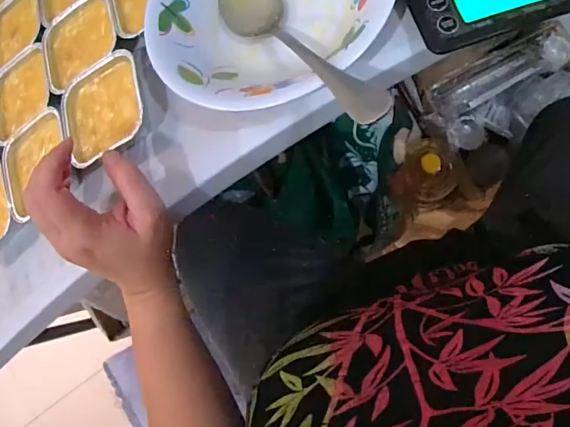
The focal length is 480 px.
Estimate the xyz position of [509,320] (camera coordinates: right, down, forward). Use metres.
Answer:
(0.110, 0.055, 0.218)

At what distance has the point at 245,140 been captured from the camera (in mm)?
337

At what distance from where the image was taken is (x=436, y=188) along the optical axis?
834 mm

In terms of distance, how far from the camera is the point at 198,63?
0.316m

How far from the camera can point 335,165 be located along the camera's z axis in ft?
2.811

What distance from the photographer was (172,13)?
0.321 meters

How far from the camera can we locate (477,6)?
11.47 inches

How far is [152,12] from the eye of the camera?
31.5cm

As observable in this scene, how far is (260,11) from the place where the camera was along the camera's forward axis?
13.23 inches

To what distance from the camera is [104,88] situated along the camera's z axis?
35.5 cm
